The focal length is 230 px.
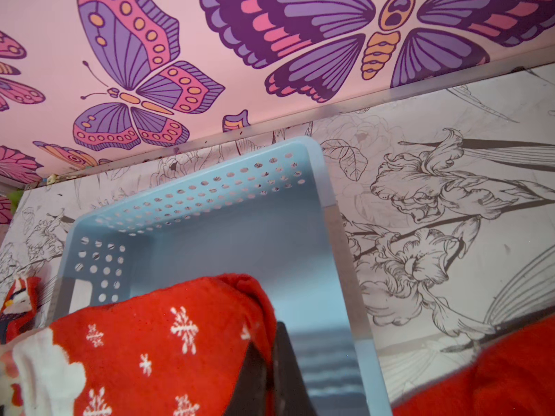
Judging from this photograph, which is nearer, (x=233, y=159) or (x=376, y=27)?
(x=233, y=159)

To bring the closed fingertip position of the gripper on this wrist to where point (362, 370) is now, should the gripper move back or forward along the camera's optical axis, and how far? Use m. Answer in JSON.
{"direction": "forward", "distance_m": 0.037}

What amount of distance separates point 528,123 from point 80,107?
1.776 ft

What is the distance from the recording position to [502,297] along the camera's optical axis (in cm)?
19.1

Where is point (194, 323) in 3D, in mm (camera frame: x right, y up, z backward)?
(-45, -57, -124)

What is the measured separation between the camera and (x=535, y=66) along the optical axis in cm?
24.1

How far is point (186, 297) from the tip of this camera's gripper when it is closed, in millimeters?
59

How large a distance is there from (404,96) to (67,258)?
0.421 m

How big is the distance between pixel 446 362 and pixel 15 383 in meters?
0.308

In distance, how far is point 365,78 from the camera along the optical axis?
29.2cm

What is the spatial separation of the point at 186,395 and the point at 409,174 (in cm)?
25.2

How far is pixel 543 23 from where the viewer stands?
23.9 cm

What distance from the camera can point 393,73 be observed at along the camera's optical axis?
285mm

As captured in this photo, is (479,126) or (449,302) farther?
(479,126)

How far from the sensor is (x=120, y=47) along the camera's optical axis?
0.256m

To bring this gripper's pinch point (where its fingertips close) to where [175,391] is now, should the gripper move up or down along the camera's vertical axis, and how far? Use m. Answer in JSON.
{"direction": "down", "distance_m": 0.043}

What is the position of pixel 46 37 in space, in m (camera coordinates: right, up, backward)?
(-0.257, 0.176, -0.246)

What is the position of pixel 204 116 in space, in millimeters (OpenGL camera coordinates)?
(-111, 129, -345)

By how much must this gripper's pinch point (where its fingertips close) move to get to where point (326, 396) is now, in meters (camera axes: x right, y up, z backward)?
(0.044, -0.099, -0.106)

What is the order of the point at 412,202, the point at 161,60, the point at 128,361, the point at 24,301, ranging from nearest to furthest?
the point at 128,361
the point at 412,202
the point at 161,60
the point at 24,301

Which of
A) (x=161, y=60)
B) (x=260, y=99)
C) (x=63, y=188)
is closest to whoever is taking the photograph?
(x=161, y=60)

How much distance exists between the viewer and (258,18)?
0.761 feet

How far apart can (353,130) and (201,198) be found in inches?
7.56

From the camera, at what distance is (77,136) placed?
0.391 m

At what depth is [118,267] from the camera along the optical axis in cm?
29.1

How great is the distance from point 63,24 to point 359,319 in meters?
0.378

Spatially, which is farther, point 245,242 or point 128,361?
point 245,242
